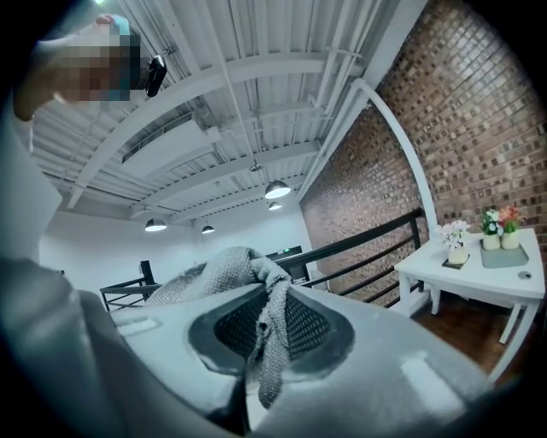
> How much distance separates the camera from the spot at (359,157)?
Approximately 166.7 centimetres.
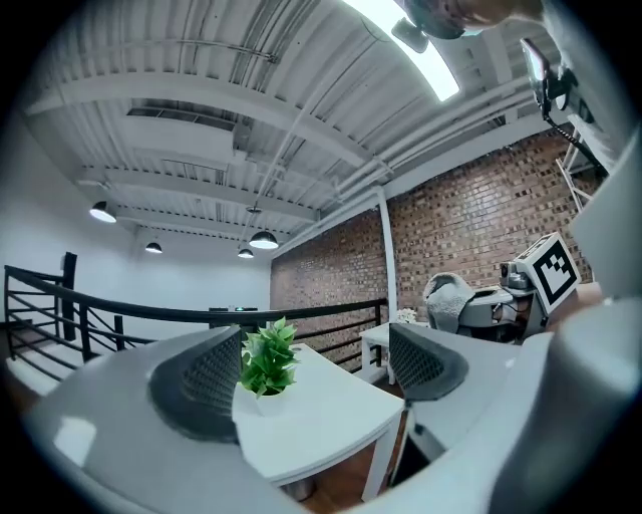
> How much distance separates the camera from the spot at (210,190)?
Approximately 232.7 centimetres.
